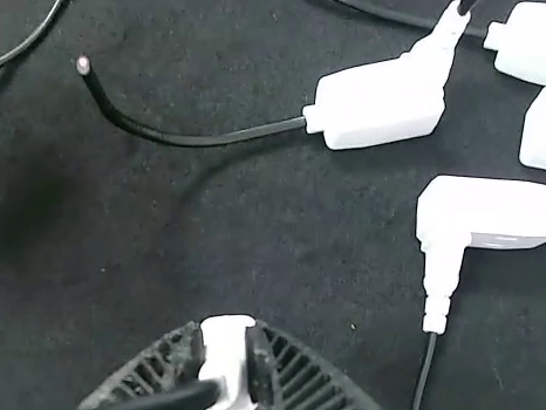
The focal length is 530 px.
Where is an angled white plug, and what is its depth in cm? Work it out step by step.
Pixel: (389, 101)
Opposite edges: (382, 62), (424, 135)
Size in pixels = sqrt((424 - 382)**2 + (135 - 62)**2) = 84 px
True size ~ 3.5 cm
Depth = focal length * true size / size in pixels = 530 * 3.5 / 84 = 22.1 cm
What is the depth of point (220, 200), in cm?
22.8
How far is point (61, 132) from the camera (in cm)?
24.0
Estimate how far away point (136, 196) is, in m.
0.229
